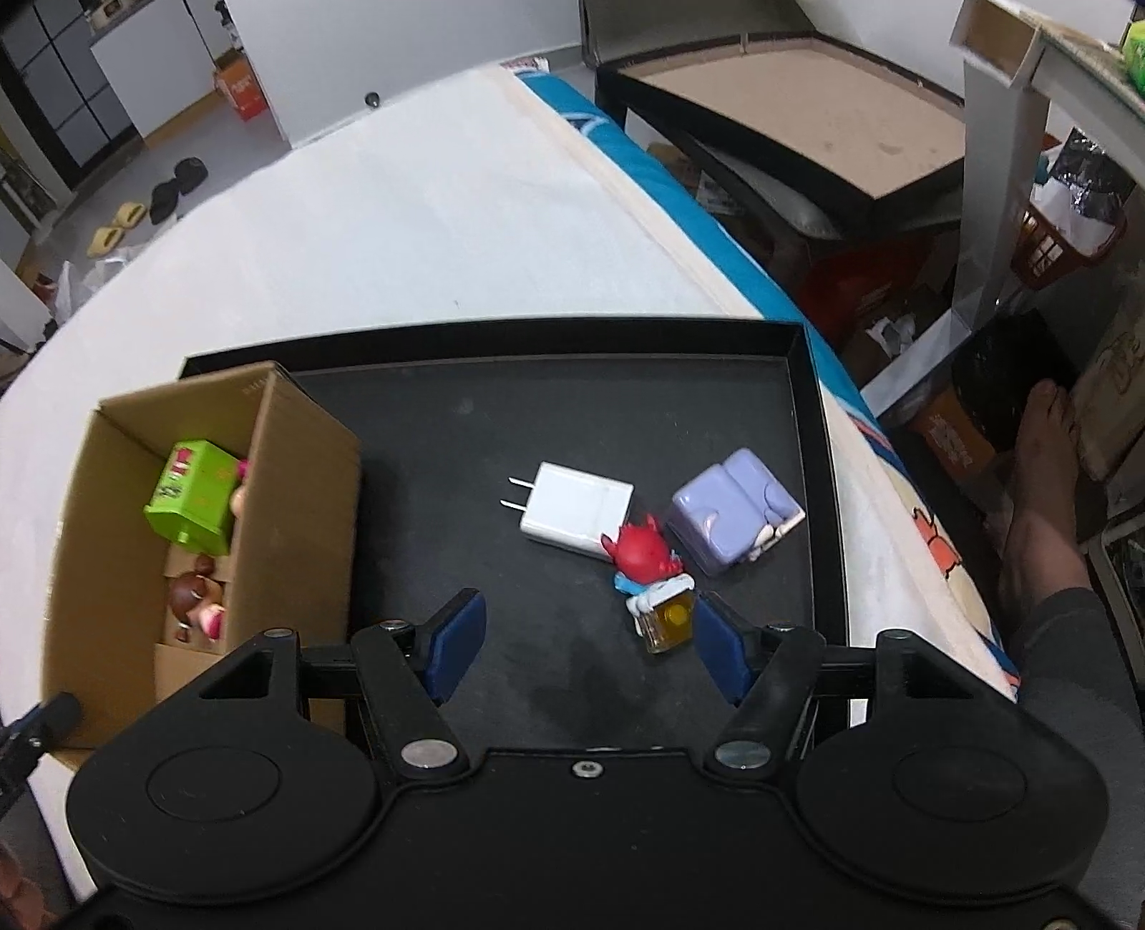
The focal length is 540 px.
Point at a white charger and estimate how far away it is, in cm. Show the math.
Pixel: (577, 510)
Edge pixels: (553, 544), (575, 469)
Apparent size = sqrt((575 - 553)**2 + (544 - 469)**2) = 78 px
Real size ~ 3.6 cm
Depth = focal length * real size / apparent size = 540 * 3.6 / 78 = 24.9 cm
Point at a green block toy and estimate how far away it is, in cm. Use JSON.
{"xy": [194, 494], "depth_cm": 22.3}
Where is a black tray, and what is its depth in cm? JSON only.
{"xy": [573, 401], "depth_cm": 28.6}
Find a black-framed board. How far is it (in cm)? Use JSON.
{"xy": [795, 115], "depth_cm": 42.8}
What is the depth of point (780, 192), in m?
0.370
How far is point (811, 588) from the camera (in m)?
0.243
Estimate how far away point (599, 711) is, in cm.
22.8
